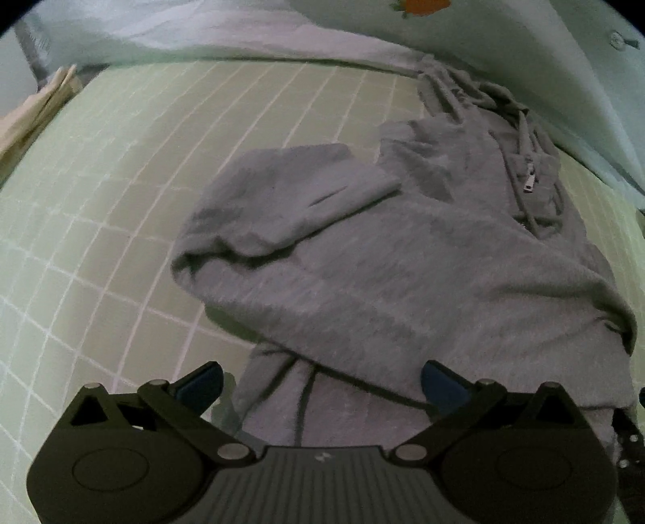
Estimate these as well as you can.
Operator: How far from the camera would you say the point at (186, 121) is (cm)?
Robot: It's roughly 22.7 centimetres from the lens.
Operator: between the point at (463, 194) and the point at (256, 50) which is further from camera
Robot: Farther: the point at (256, 50)
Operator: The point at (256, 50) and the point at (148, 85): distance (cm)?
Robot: It's about 14.4 centimetres.
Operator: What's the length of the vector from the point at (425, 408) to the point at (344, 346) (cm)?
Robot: Roughly 5.6 centimetres.
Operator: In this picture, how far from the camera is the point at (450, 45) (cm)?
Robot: It's about 26.9 centimetres away.
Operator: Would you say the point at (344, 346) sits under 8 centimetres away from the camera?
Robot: No.
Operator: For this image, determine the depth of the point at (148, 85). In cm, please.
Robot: Depth: 25.4 centimetres.
